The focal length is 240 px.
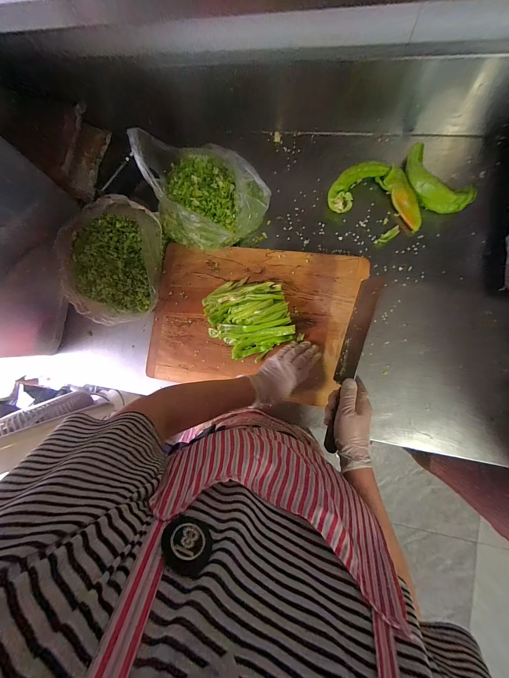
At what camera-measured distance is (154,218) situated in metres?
0.57

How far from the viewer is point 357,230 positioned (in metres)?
0.58

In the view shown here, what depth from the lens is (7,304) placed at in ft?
1.79

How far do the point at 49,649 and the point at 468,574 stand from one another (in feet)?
5.63

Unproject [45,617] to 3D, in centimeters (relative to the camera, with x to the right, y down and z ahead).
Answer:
(-10.2, 13.6, 11.7)

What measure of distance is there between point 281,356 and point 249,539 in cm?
35.7

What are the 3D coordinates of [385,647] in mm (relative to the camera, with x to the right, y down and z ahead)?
(89, 210, 164)

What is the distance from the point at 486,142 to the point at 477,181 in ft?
0.24

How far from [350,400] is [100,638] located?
1.192 feet

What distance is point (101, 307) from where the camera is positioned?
58.5 centimetres

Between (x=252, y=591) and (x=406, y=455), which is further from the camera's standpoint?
(x=406, y=455)

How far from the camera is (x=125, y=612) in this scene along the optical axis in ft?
0.43

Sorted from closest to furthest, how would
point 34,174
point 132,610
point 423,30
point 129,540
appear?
point 132,610
point 129,540
point 423,30
point 34,174

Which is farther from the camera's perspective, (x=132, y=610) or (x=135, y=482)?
(x=135, y=482)

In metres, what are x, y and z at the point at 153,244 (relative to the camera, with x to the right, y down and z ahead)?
(-0.244, -0.228, 0.581)

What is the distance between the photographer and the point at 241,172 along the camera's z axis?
0.53 meters

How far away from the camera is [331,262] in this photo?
1.790 feet

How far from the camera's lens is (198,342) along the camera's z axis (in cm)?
57.3

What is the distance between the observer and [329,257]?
54.9 cm

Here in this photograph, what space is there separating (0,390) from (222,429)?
1.08 metres

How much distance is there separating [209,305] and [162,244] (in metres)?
0.20

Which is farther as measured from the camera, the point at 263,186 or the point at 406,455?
the point at 406,455

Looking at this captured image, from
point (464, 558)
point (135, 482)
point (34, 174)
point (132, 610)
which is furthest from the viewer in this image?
point (464, 558)
